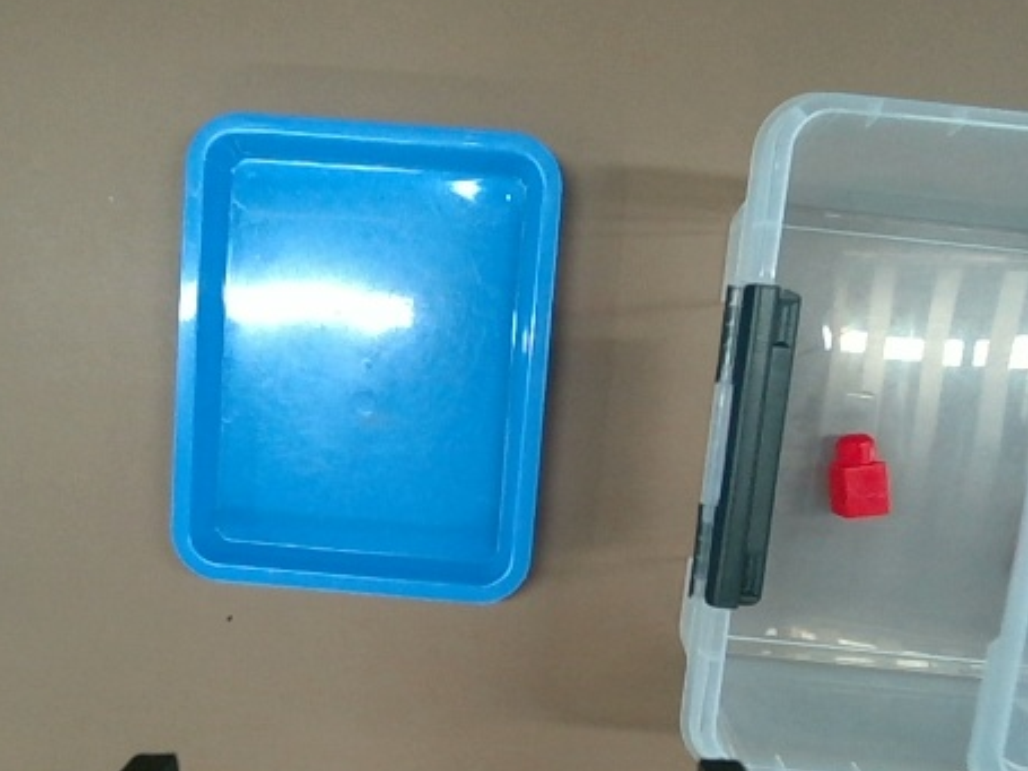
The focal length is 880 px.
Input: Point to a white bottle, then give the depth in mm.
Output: I don't see the white bottle anywhere in the frame.
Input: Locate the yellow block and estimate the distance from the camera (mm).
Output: I'd need a view that shows the yellow block, and this one doesn't.
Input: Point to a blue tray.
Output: column 371, row 360
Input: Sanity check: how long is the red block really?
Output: roughly 61 millimeters
